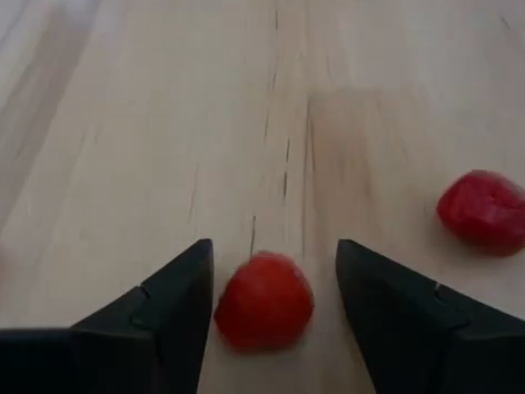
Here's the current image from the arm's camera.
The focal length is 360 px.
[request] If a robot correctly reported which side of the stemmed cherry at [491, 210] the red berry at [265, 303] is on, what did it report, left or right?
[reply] left
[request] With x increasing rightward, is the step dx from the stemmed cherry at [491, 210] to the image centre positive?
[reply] no
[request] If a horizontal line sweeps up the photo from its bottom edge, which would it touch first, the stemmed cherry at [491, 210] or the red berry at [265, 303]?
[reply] the red berry
